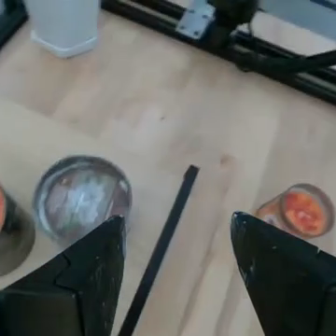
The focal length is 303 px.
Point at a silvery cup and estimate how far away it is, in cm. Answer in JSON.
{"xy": [81, 197], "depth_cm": 25.1}
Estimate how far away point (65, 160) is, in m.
0.246
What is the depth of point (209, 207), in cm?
49.2
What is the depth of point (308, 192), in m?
0.438
